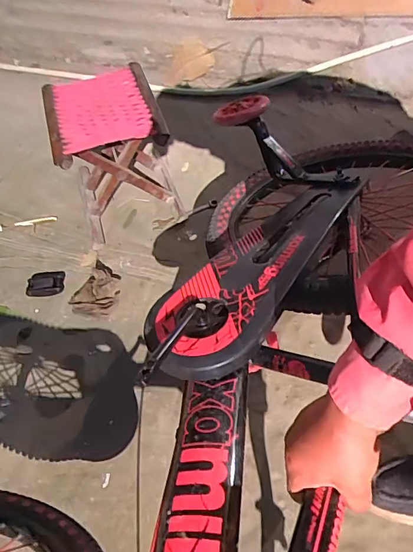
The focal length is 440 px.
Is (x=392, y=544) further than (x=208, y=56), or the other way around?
(x=208, y=56)

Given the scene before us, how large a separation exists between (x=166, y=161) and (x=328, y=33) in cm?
66.9

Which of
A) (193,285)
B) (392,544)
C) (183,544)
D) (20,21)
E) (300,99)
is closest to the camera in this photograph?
(183,544)

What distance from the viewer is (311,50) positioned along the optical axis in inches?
55.94

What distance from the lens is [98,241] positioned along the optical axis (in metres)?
1.147

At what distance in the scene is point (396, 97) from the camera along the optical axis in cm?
135.2

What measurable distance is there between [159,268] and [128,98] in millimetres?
407

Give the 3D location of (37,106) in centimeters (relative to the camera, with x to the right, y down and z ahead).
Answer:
(-54.6, -54.6, 142.3)

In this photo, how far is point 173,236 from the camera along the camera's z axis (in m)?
1.145

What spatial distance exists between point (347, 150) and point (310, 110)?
54.2 cm

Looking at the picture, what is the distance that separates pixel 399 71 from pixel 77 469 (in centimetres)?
138.0

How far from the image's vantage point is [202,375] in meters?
0.536

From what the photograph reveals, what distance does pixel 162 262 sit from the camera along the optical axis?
43.42 inches

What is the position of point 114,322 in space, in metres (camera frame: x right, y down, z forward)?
(-0.212, 0.107, 1.014)

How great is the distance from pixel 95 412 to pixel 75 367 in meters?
0.125

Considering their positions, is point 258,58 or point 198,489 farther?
point 258,58

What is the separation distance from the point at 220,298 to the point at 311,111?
3.331 ft

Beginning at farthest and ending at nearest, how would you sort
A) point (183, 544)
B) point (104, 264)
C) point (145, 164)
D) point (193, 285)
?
point (145, 164), point (104, 264), point (193, 285), point (183, 544)

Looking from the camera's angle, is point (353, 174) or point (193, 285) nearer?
point (193, 285)

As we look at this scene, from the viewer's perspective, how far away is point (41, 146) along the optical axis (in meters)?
1.368

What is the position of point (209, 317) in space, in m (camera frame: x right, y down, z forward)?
(0.004, 0.056, 0.597)

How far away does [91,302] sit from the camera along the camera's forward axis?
39.79 inches

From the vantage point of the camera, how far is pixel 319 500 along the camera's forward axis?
0.403 m
